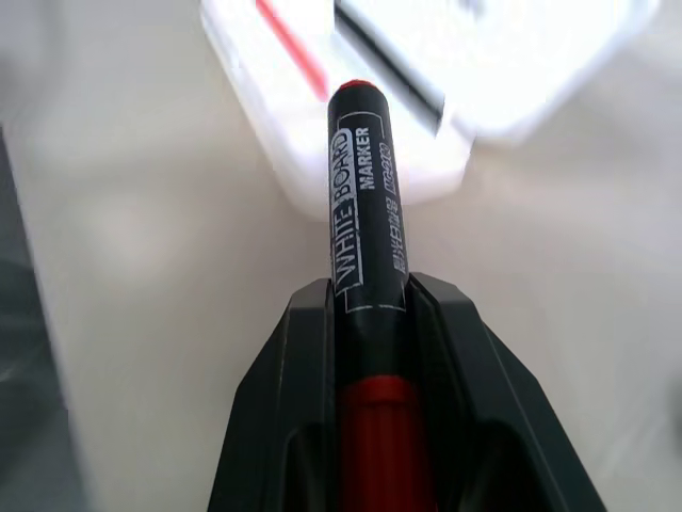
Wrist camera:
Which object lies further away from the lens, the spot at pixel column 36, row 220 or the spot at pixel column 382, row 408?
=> spot at pixel column 36, row 220
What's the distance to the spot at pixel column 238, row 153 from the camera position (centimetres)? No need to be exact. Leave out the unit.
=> 21
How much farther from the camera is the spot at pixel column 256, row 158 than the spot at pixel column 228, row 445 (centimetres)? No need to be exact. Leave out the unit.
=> 15
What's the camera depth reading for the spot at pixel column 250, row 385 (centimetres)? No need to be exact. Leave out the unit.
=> 6
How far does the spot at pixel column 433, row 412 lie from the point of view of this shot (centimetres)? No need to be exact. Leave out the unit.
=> 7
